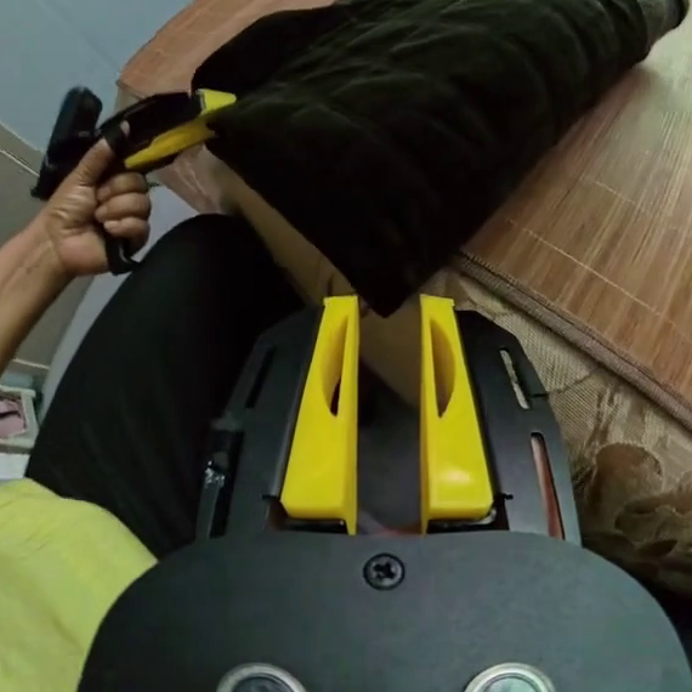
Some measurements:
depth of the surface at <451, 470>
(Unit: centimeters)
Roughly 6.7 centimeters.
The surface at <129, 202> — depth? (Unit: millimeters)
The camera is 216 millimeters from the surface at <129, 202>.
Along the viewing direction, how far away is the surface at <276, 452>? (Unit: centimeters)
About 7.4 centimeters from the camera.
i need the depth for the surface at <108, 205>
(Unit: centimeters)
That's 21.0 centimeters.
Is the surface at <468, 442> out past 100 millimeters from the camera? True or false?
False.
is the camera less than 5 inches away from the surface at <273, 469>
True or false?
True.
